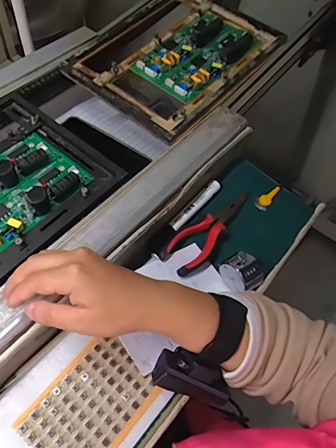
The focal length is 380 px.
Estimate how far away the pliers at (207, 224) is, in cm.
47.3
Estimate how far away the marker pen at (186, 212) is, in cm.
48.8
